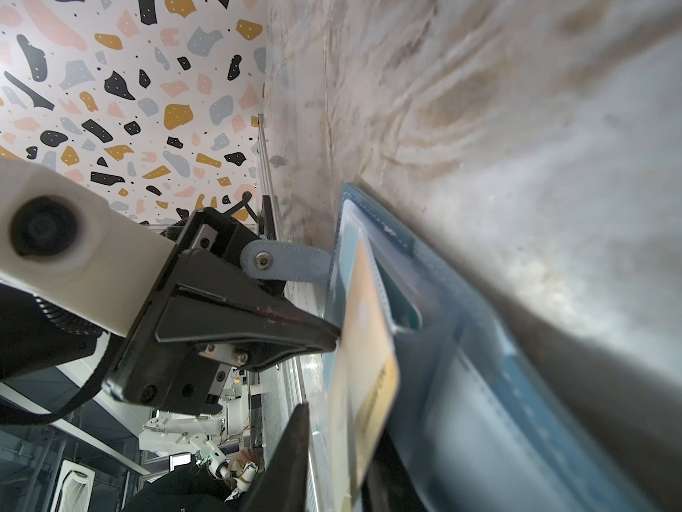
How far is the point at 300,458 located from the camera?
71mm

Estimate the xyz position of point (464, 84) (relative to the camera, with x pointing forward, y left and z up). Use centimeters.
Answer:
(6.9, -3.0, 3.9)

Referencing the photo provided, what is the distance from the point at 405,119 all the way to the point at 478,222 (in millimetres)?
44

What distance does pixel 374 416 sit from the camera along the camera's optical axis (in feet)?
0.24

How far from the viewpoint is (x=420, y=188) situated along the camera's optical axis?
3.41 inches

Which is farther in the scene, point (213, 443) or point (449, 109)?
point (213, 443)

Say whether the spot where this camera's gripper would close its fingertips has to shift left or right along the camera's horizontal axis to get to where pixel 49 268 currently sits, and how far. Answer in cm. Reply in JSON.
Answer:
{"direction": "left", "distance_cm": 10.1}

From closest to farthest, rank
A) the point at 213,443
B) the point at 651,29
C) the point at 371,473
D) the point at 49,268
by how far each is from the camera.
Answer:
the point at 651,29 < the point at 371,473 < the point at 49,268 < the point at 213,443

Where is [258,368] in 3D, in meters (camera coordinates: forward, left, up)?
(0.161, 0.047, -0.059)

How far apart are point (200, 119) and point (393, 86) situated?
1.862ft

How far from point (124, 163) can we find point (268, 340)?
64.7 cm

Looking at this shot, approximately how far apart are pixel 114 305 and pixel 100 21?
1.728 feet

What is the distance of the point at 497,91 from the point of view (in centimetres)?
6.1

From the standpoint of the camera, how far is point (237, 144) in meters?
0.60

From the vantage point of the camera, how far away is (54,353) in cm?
15.9

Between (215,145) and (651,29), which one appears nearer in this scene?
(651,29)

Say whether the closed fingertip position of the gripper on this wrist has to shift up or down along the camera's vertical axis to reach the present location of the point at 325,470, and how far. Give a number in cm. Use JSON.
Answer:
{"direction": "down", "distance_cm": 8.5}

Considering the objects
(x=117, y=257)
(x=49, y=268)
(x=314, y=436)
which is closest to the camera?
(x=49, y=268)

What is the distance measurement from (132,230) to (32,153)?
645 millimetres

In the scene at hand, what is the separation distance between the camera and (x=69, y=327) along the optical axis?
15.9 centimetres

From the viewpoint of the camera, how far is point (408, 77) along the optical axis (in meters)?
0.09

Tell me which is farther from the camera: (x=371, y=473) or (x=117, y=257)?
(x=117, y=257)

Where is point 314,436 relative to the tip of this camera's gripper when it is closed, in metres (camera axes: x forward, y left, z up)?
(0.123, 0.017, -0.078)

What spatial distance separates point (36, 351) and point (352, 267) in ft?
0.60

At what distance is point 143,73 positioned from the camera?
0.47 meters

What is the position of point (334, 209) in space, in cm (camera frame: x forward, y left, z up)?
(16.0, 0.4, 2.4)

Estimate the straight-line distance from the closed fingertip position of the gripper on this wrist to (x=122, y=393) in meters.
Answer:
0.10
